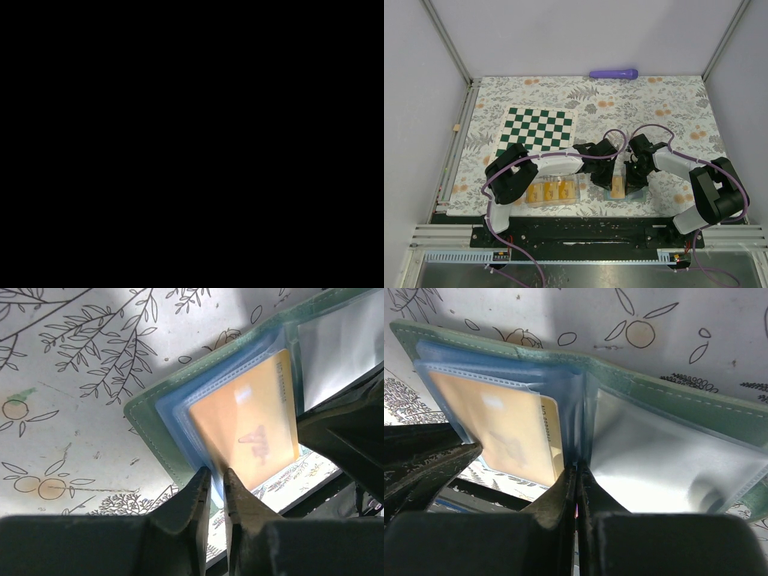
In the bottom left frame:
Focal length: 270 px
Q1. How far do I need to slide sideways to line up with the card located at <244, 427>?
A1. Right: 1.5 centimetres.

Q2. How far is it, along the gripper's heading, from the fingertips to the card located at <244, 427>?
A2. 1.1 centimetres.

